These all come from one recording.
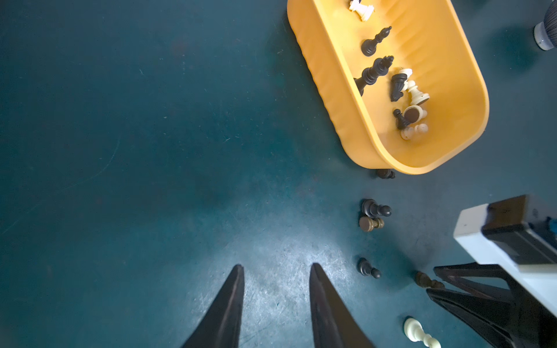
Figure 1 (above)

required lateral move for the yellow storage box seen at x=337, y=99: right
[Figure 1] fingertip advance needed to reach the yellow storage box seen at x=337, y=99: 15 cm
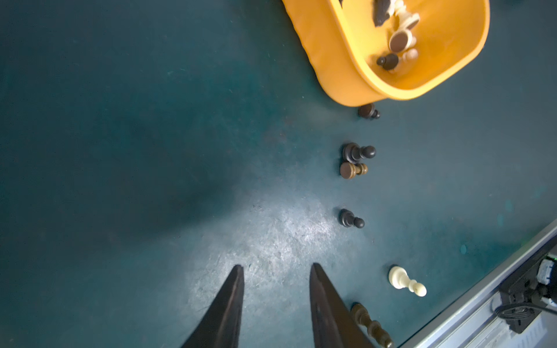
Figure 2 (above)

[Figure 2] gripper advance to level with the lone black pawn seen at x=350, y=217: 9 cm
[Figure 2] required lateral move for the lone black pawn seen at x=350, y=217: right
